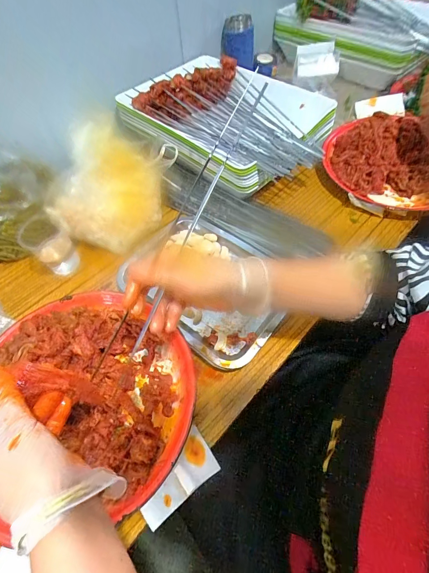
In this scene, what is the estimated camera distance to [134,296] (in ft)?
1.016

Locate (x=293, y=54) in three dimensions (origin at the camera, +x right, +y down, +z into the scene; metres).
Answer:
(0.226, -0.668, 0.866)

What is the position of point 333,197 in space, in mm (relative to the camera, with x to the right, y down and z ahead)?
(239, -178, 603)

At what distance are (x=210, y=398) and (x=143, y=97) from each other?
0.579m

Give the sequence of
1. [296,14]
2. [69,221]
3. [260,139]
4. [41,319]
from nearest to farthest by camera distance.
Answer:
[41,319] → [69,221] → [260,139] → [296,14]

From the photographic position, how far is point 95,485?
0.203 m

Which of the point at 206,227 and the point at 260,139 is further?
the point at 260,139

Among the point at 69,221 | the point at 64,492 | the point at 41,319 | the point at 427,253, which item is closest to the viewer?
the point at 64,492

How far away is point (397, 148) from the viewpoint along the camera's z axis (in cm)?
58.4

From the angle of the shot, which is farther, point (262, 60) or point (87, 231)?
point (262, 60)

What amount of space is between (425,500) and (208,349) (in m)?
0.264

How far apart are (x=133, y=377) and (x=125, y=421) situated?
0.053m

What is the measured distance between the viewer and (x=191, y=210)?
582 millimetres

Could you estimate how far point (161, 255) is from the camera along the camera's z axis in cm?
31.8

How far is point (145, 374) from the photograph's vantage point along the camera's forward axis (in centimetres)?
40.5

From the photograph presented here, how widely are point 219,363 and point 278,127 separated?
49.1 centimetres

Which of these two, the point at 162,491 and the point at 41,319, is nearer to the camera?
the point at 162,491

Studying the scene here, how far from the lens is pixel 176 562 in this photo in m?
0.727

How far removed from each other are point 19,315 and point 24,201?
0.191 meters

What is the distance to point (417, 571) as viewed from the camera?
160 mm

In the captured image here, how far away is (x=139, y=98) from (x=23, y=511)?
66.1 cm

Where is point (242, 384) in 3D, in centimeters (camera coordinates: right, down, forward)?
(3.7, 12.9, 39.7)

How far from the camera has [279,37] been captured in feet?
2.722
